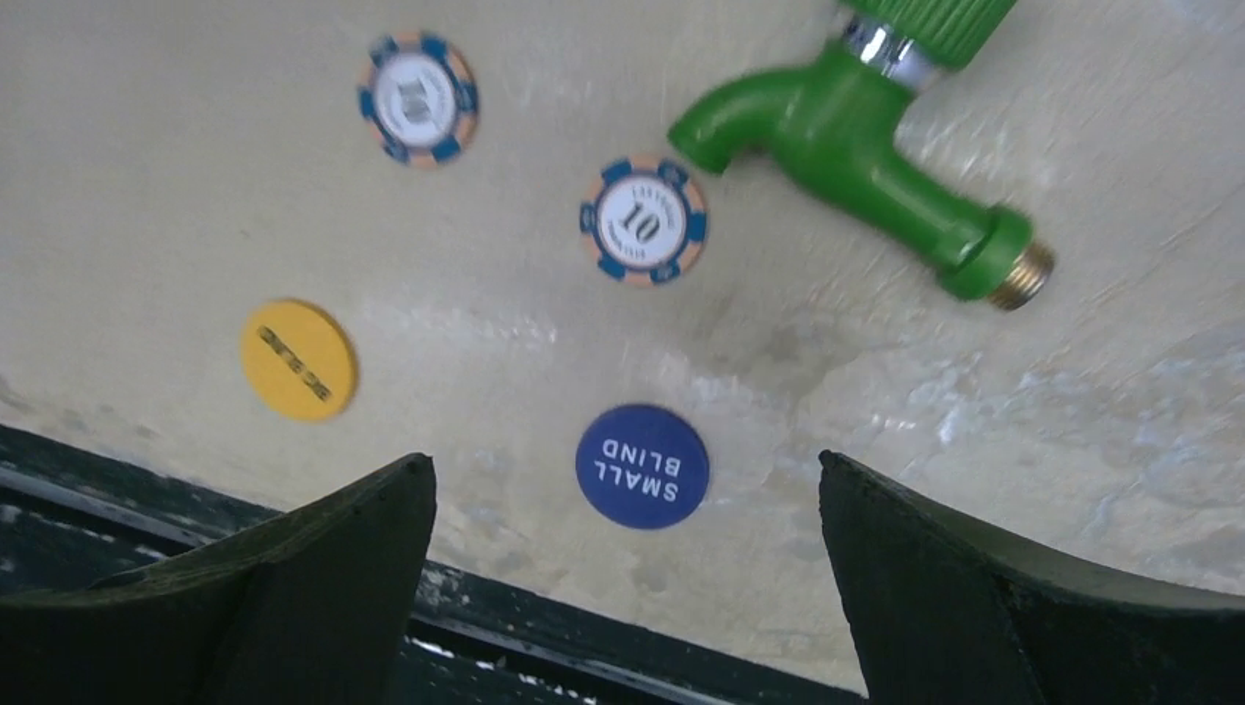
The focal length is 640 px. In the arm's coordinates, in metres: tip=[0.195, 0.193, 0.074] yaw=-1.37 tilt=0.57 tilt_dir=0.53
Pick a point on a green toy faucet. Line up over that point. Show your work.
Green toy faucet: at (818, 110)
Going straight down, the gripper lands at: (672, 380)
Offset right in the image ≈ 0.040 m
Offset up in the image ≈ 0.083 m
Image right, in the arm's axes = (cos(yaw), sin(yaw)) = (cos(-1.37), sin(-1.37)) = (0.199, -0.980)
Image up, in the arm's axes = (-sin(yaw), cos(yaw)) = (0.980, 0.199)
Move = offset right × image right + offset up × image up = 0.040 × (0.199, -0.980) + 0.083 × (0.980, 0.199) = (0.089, -0.023) m
New position = tip + move = (0.195, 0.193) + (0.089, -0.023) = (0.284, 0.170) m
Length of the move = √(0.089² + (-0.023)²) = 0.092 m
Lined up before the move (within 0.02 m)? 0.092 ≥ 0.02, so no
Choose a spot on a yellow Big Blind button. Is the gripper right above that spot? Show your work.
Yellow Big Blind button: at (300, 366)
Going straight down, the gripper lands at: (672, 380)
Offset right in the image ≈ -0.141 m
Offset up in the image ≈ -0.002 m
Image right, in the arm's axes = (cos(yaw), sin(yaw)) = (cos(-1.37), sin(-1.37)) = (0.199, -0.980)
Image up, in the arm's axes = (-sin(yaw), cos(yaw)) = (0.980, 0.199)
Move = offset right × image right + offset up × image up = -0.141 × (0.199, -0.980) + (-0.002) × (0.980, 0.199) = (-0.030, 0.138) m
New position = tip + move = (0.195, 0.193) + (-0.030, 0.138) = (0.165, 0.331) m
Length of the move = √((-0.030)² + 0.138²) = 0.141 m
Lined up (within 0.02 m)? 0.141 ≥ 0.02, so no
